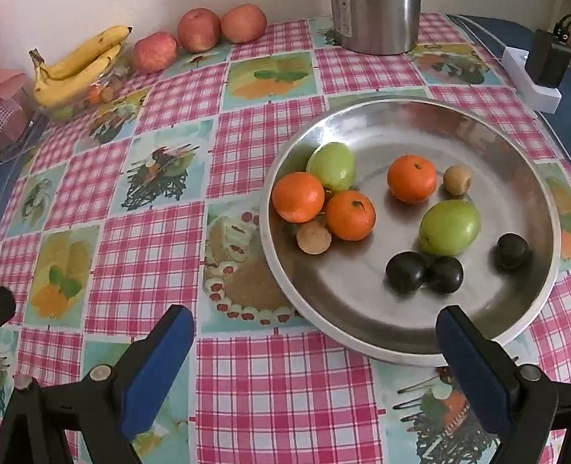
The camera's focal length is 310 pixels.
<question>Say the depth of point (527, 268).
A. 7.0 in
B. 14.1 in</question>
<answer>A</answer>
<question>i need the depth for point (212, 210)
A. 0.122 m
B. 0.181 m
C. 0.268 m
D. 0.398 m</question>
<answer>C</answer>
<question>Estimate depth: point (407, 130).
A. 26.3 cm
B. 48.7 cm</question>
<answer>A</answer>
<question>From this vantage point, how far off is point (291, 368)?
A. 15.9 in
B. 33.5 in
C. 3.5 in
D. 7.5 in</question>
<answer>D</answer>
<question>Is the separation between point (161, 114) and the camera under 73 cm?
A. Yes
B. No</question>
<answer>A</answer>
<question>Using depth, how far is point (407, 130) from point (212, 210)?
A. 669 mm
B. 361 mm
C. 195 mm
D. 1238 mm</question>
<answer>C</answer>
